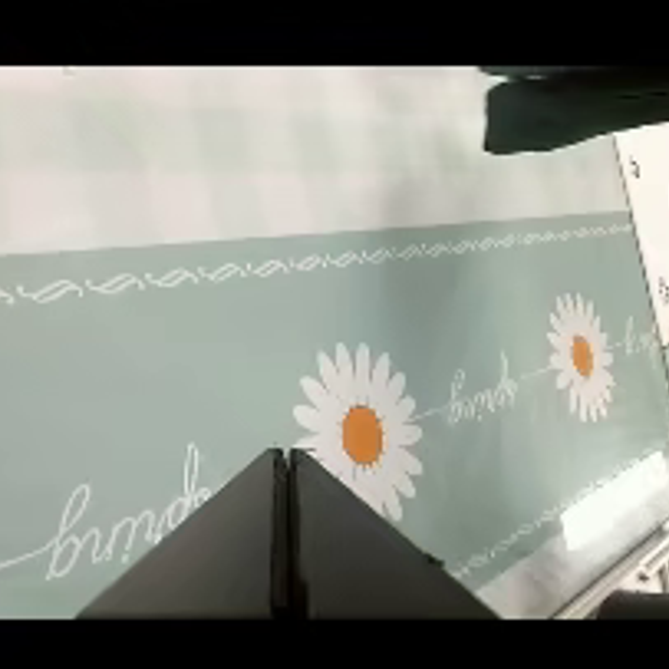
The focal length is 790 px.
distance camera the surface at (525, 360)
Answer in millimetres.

660mm

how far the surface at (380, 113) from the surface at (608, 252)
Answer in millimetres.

350mm

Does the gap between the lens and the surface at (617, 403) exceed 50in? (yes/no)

no

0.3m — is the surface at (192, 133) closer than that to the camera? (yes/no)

no

